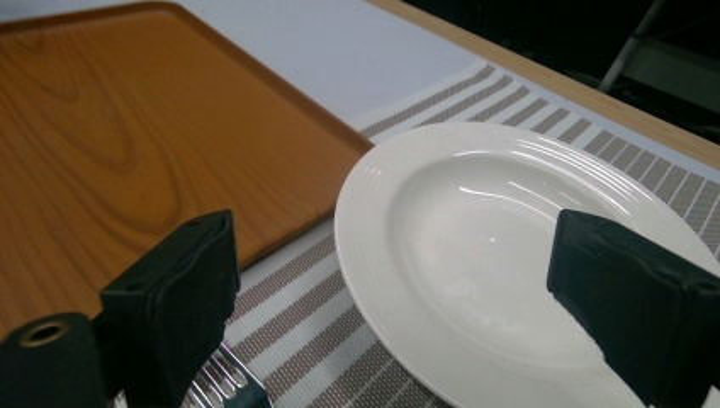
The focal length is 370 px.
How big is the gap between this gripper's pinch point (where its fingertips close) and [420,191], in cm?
13.6

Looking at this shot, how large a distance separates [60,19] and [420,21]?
1.382 feet

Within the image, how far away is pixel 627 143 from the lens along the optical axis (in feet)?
1.106

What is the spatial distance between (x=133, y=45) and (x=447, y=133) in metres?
0.329

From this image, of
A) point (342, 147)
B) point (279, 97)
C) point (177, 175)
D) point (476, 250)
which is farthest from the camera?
point (279, 97)

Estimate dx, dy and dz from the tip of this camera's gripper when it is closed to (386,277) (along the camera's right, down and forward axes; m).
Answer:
(0.005, 0.030, 0.071)

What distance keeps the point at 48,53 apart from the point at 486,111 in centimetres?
41.5

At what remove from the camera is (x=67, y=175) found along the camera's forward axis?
24.4 cm

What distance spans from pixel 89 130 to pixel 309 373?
0.815ft

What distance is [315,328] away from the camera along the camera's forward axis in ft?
0.630

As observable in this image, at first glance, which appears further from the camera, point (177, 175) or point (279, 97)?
point (279, 97)

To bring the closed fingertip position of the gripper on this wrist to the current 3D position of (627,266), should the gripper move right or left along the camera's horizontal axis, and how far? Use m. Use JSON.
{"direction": "right", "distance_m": 0.042}

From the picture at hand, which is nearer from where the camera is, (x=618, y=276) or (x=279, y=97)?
(x=618, y=276)

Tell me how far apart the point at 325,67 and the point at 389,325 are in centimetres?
29.9

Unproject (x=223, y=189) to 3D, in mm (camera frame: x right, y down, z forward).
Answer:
(-92, -10, 250)

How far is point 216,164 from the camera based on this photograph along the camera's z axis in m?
0.267

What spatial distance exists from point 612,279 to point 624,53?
66.55 inches

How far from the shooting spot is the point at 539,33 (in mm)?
1574

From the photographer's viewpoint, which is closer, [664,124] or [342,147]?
[342,147]

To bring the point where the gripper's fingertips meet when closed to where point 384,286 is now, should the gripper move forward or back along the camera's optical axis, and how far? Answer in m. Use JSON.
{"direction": "forward", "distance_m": 0.068}

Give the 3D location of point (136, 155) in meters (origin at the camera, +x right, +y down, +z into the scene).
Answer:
(-0.160, -0.035, 0.265)

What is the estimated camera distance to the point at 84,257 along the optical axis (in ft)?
0.669

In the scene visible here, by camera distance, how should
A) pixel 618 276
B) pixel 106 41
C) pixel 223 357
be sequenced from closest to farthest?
1. pixel 618 276
2. pixel 223 357
3. pixel 106 41

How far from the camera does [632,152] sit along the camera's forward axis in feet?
1.077

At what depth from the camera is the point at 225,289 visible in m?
0.083

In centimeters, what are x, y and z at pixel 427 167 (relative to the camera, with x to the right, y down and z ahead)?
(4.5, -2.4, 24.8)

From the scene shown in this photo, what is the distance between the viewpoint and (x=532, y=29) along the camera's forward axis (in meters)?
1.582
